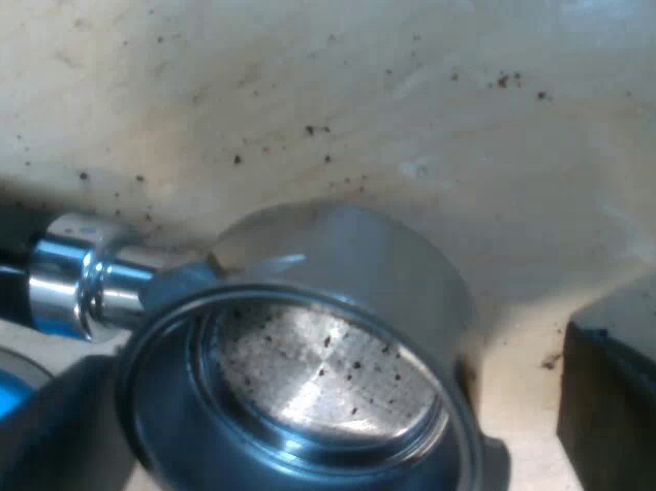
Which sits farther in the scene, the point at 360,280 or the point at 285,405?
the point at 285,405

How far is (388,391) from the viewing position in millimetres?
117

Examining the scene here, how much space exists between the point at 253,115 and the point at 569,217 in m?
0.059

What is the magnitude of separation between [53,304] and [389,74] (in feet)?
0.258

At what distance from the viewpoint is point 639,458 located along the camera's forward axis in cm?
8.2

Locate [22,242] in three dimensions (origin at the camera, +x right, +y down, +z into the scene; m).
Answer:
(-0.060, 0.000, 0.127)

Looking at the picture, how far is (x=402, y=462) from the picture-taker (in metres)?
0.114

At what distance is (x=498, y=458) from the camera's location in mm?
97

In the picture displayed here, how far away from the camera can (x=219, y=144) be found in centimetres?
12.4

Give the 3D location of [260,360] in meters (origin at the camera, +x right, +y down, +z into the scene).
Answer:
(-0.013, 0.022, 0.121)

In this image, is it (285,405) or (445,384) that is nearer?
(445,384)

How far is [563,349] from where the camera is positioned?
0.391 ft

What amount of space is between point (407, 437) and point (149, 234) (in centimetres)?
7.1

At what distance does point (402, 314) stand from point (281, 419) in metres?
0.046

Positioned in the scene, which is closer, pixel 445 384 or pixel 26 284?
pixel 445 384

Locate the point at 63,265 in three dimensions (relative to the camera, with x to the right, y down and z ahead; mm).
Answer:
(-51, 4, 124)

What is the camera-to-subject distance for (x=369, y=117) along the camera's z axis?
0.111m

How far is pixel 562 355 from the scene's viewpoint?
12.0 centimetres

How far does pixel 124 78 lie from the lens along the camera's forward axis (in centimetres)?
12.4

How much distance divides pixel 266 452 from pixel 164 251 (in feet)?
0.150
